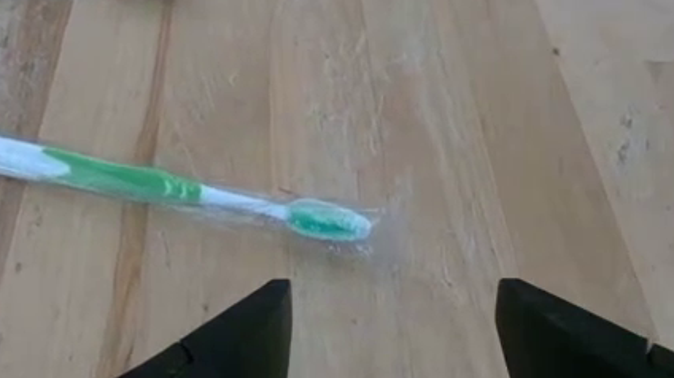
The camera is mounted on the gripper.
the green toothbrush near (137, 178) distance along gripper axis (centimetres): 9
